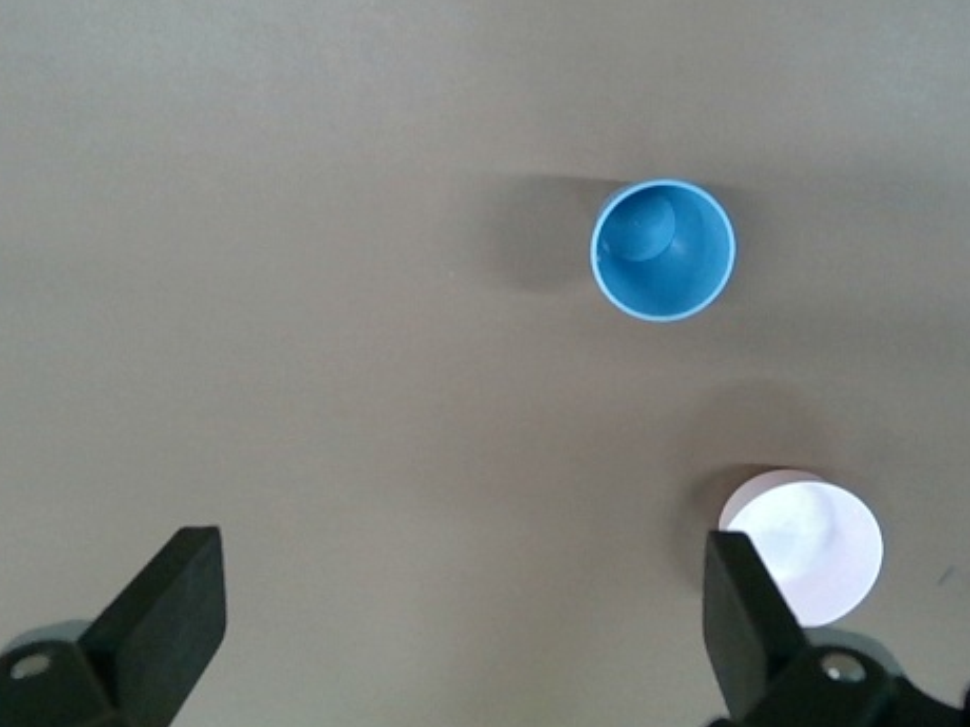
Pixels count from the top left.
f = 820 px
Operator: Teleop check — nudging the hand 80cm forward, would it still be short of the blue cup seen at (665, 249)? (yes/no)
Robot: No.
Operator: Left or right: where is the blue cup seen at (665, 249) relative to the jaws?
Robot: right
